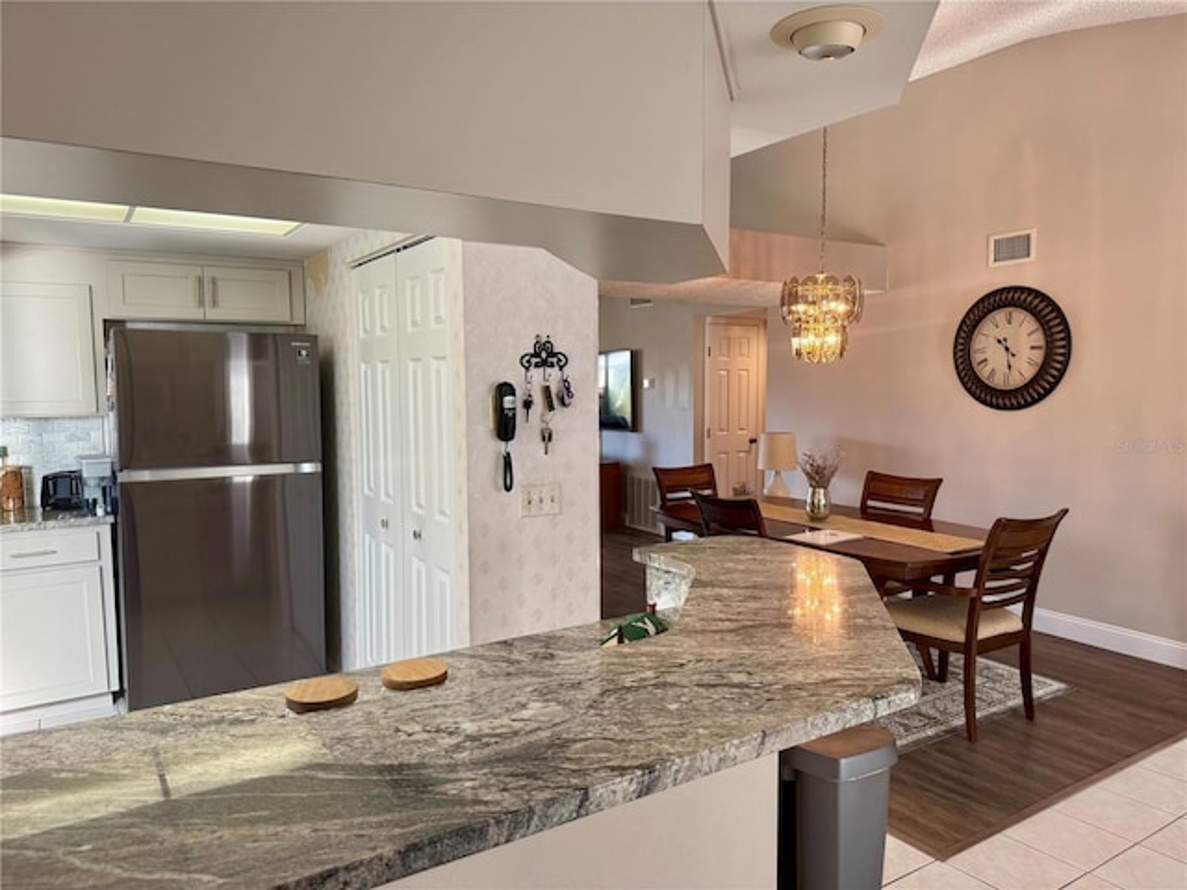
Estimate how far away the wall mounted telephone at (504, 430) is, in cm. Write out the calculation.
Edge pixels: (505, 381), (504, 491)
Real size parallel to the image plane ≈ 37.4 cm
Apparent size = √((505 - 504)² + (491 - 381)²) = 110 px
Focal length ≈ 790 px
Depth = focal length · real size / apparent size = 790 · 37.4 / 110 = 268.6 cm
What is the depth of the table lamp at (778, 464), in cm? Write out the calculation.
Edge pixels: (778, 432), (778, 497)
Real size parallel to the image plane ≈ 39.8 cm
Apparent size = 497 - 432 = 65 px
Depth = focal length · real size / apparent size = 790 · 39.8 / 65 = 483.7 cm
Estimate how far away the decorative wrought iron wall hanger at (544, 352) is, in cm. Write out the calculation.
Edge pixels: (519, 359), (569, 359)
Real size parallel to the image plane ≈ 17.5 cm
Apparent size = 569 - 519 = 50 px
Depth = focal length · real size / apparent size = 790 · 17.5 / 50 = 276.5 cm
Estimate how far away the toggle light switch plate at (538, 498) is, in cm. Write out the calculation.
Edge pixels: (520, 500), (561, 500)
Real size parallel to the image plane ≈ 14.4 cm
Apparent size = 561 - 520 = 41 px
Depth = focal length · real size / apparent size = 790 · 14.4 / 41 = 277.5 cm
